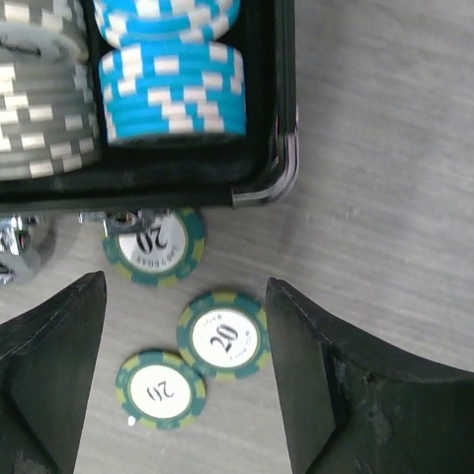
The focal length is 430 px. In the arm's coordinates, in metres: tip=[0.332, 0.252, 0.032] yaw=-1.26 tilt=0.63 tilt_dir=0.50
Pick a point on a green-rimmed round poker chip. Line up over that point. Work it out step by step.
Green-rimmed round poker chip: at (155, 257)
Going straight down, the gripper lands at: (189, 270)
Offset right in the picture ≈ -0.013 m
Offset up in the picture ≈ 0.004 m
Picture right, in the arm's axes = (cos(yaw), sin(yaw)) = (cos(-1.26), sin(-1.26)) = (0.306, -0.952)
Picture up, in the arm's axes = (-sin(yaw), cos(yaw)) = (0.952, 0.306)
Move = offset right × picture right + offset up × picture up = -0.013 × (0.306, -0.952) + 0.004 × (0.952, 0.306) = (0.000, 0.014) m
Target = tip + move = (0.332, 0.252) + (0.000, 0.014) = (0.332, 0.266) m
Length of the move = √(0.000² + 0.014²) = 0.014 m
Lined up before moving (within 0.02 m)? 0.014 < 0.02, so yes
